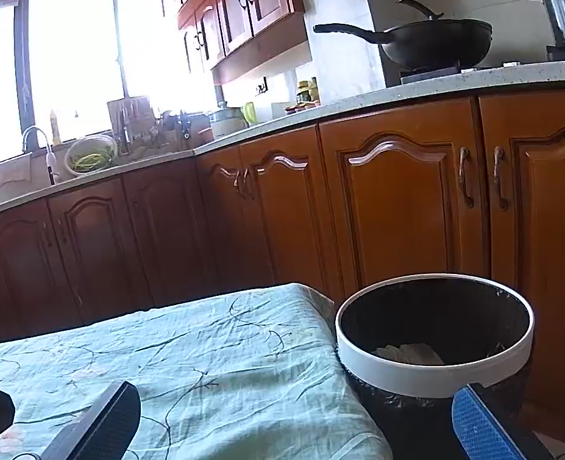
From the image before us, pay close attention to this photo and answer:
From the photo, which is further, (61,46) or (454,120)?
(61,46)

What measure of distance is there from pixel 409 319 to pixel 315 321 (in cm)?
11.8

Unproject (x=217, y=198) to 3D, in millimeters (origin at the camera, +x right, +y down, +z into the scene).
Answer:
(-281, -139, 1621)

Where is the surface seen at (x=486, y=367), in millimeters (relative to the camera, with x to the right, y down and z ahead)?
(159, 103, 247)

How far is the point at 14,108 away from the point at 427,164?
230.6 cm

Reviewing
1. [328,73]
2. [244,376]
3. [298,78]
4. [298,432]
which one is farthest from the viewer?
[298,78]

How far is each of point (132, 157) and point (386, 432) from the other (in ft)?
6.39

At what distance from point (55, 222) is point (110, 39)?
4.644ft

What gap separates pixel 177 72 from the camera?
2.31 m

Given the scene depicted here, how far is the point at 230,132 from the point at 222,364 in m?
1.63

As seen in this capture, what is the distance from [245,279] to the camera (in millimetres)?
1615

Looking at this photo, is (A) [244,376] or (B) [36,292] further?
(B) [36,292]

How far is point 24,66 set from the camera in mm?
1787

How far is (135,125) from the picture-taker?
189.2 cm

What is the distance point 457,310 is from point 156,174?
4.916 feet

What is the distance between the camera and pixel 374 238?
2.993 feet

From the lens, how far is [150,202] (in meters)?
1.63

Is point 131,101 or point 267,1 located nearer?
point 267,1

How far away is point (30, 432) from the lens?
0.920 ft

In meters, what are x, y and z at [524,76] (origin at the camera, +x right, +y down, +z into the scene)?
(0.379, -0.258, 0.473)

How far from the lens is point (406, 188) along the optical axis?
78.6 cm

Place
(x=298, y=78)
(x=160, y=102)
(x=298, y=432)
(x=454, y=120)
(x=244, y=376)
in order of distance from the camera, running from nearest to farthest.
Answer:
(x=298, y=432) → (x=244, y=376) → (x=454, y=120) → (x=298, y=78) → (x=160, y=102)

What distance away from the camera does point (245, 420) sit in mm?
276
